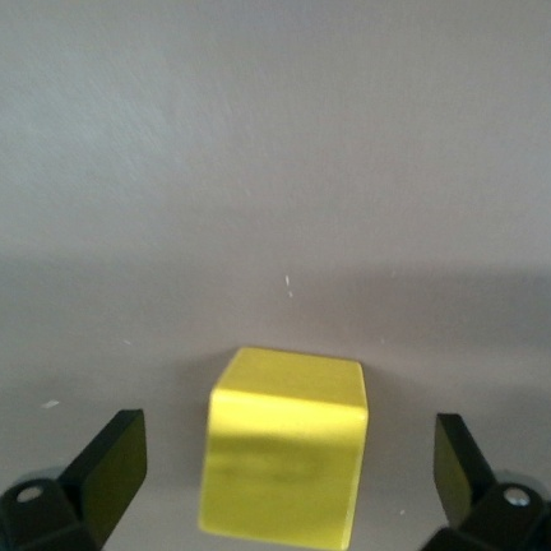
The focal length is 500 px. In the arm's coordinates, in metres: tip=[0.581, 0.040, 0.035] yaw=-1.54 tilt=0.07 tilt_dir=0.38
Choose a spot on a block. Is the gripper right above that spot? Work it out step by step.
Block: pixel (287, 462)
Where the gripper would land: (294, 426)
Error right in the picture ≈ -0.001 m
Error up in the picture ≈ -0.006 m
Picture right, in the arm's axes = (cos(yaw), sin(yaw)) = (cos(-1.54), sin(-1.54)) = (0.031, -1.000)
Picture up, in the arm's axes = (-sin(yaw), cos(yaw)) = (1.000, 0.031)
Move = error right * picture right + error up * picture up = -0.001 * (0.031, -1.000) + (-0.006) * (1.000, 0.031) = (-0.006, 0.001) m
Target = tip + move = (0.581, 0.040) + (-0.006, 0.001) = (0.575, 0.041) m
Distance to move = sqrt((-0.006)^2 + 0.001^2) = 0.006 m
Lined up (within 0.02 m)? 0.006 < 0.02, so yes
